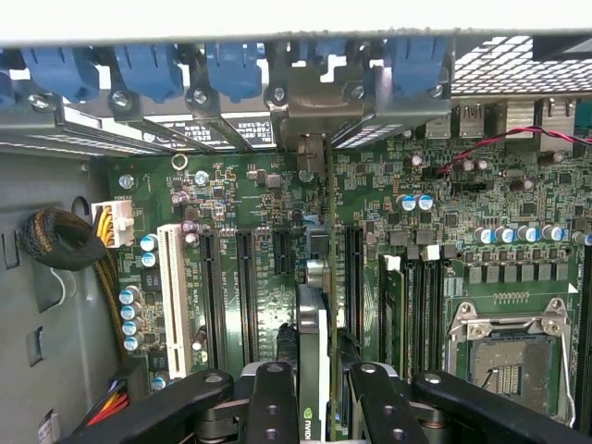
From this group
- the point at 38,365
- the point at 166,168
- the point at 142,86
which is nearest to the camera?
the point at 142,86

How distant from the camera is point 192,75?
0.091 metres

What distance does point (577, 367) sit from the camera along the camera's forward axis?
22.4cm

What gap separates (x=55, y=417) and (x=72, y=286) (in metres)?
0.058

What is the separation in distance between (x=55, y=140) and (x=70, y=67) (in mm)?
51

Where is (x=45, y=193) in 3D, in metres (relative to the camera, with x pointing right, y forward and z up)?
(-0.111, 0.160, 0.014)

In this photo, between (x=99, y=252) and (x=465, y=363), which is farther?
(x=465, y=363)

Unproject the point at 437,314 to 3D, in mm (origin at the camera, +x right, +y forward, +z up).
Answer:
(84, 214, -52)

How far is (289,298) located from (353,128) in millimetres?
124

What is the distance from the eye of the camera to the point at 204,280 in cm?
20.9

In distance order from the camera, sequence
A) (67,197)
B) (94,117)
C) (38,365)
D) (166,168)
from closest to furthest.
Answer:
(94,117) < (38,365) < (67,197) < (166,168)

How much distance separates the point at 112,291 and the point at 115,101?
5.72 inches

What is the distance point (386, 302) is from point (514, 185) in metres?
0.099

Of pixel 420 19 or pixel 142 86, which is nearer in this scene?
pixel 420 19

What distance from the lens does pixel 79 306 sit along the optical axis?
182mm

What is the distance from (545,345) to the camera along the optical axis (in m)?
0.219

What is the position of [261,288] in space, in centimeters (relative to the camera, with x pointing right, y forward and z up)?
(-2.0, 21.2, -3.6)

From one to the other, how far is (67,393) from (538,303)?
261 mm

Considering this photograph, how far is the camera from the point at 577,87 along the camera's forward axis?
0.161 meters

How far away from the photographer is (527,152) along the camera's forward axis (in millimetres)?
207

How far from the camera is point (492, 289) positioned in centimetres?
21.6

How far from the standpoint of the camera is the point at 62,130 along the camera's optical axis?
101 mm

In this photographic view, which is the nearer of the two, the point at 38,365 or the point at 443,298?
the point at 38,365
